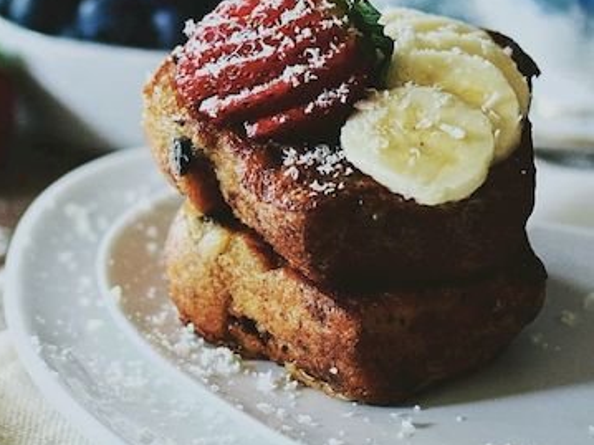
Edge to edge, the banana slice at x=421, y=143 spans 3.1 centimeters.
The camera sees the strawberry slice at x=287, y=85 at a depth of 50.2 centimeters.
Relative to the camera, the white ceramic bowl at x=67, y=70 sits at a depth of 64.3 centimeters.
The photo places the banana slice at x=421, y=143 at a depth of 49.5 centimeters.
